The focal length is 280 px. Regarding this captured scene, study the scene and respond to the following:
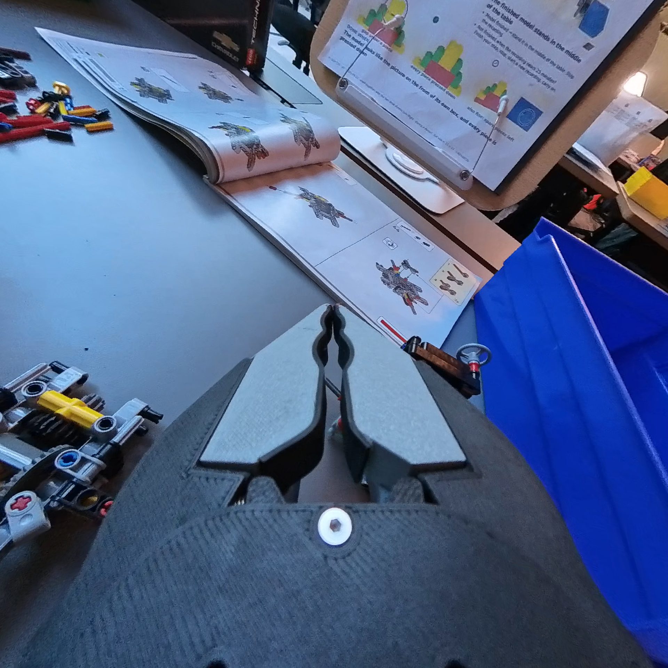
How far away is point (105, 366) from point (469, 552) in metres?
0.181

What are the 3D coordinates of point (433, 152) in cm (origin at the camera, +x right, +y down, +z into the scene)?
(12.2, -22.3, 34.4)

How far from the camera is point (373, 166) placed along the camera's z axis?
1.457ft

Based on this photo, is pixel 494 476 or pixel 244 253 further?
pixel 244 253

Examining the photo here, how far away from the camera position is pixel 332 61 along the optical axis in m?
0.358

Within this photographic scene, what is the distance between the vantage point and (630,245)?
1.317 meters

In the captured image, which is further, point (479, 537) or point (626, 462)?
point (626, 462)

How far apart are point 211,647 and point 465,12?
52.2cm

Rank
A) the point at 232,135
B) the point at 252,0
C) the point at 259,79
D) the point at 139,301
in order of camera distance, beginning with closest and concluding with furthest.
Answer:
the point at 139,301 < the point at 232,135 < the point at 252,0 < the point at 259,79

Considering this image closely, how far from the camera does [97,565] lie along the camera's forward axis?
0.157 feet

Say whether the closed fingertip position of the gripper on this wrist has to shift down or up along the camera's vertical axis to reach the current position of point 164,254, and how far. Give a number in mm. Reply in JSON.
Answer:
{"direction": "up", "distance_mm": 44}

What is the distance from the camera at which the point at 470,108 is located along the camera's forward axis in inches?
13.32

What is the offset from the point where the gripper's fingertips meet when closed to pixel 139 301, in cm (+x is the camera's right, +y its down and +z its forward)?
(-12.3, -0.6, 2.6)

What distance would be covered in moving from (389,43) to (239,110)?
201 millimetres

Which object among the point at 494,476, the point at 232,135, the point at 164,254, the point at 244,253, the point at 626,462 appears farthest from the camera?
the point at 232,135

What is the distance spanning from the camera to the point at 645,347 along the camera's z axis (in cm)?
32.0

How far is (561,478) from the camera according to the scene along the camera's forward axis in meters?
0.158

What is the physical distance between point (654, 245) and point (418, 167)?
1.459 metres

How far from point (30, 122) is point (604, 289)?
1.779 ft

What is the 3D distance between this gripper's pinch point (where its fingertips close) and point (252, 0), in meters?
0.516

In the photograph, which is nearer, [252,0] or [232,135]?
[232,135]

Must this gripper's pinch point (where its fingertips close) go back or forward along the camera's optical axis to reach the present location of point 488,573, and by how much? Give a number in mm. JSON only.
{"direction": "back", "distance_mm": 108}

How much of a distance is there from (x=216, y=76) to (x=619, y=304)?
1.926 feet

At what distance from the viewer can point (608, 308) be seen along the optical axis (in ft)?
1.014

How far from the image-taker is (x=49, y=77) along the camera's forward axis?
26.2 cm

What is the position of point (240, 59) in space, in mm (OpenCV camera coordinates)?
(-145, -425, 434)

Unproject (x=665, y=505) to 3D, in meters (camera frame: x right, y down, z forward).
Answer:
(0.134, 0.069, 0.114)
